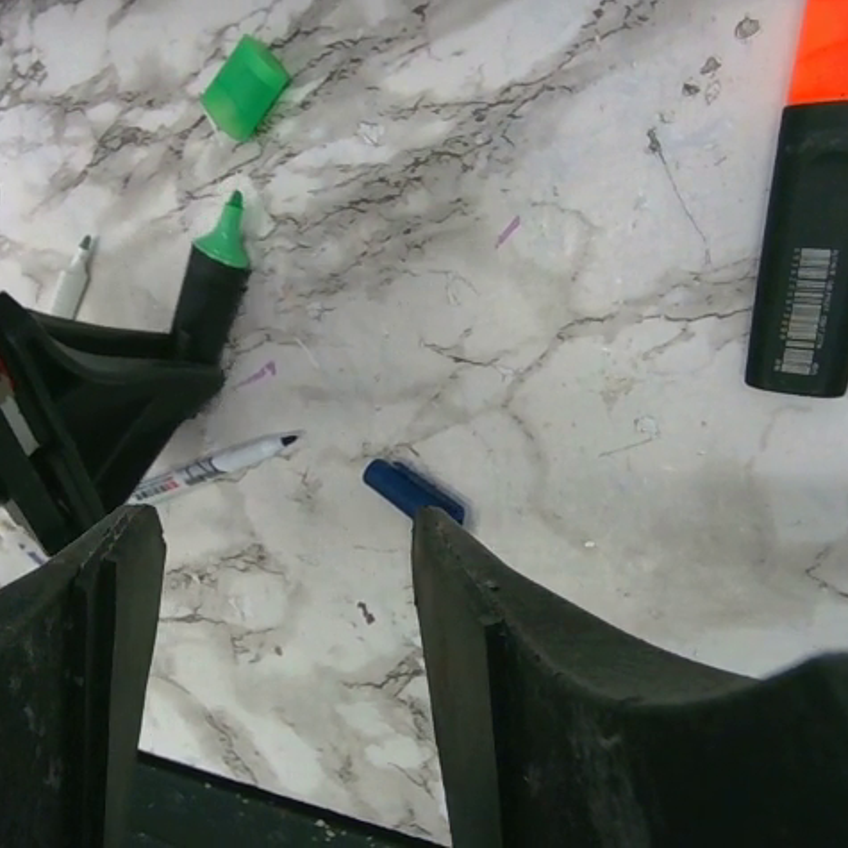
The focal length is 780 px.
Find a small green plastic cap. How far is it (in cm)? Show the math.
Position in the image: (247, 88)
Endpoints: (218, 128), (270, 53)
Size in pixels = sqrt((270 - 218)**2 + (128 - 53)**2) = 91 px
Actual size ~ 3.4 cm
Distance = focal length * actual size / size in pixels = 780 * 3.4 / 91 = 29.1 cm
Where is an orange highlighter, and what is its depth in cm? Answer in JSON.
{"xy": [845, 120], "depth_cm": 18.7}
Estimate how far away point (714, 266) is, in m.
0.222
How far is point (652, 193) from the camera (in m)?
0.229
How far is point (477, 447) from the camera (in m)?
0.273
